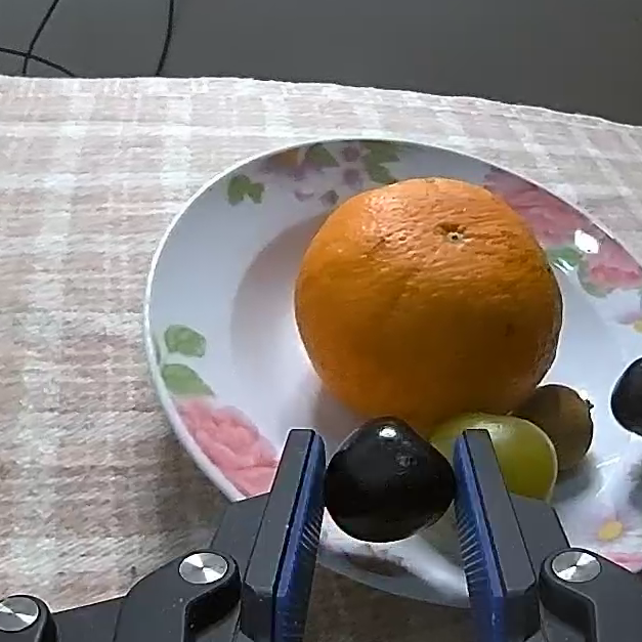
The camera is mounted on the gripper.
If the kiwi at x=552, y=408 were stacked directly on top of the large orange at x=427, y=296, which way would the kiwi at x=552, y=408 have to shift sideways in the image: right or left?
left

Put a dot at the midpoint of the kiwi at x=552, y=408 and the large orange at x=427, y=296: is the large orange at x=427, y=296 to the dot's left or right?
left

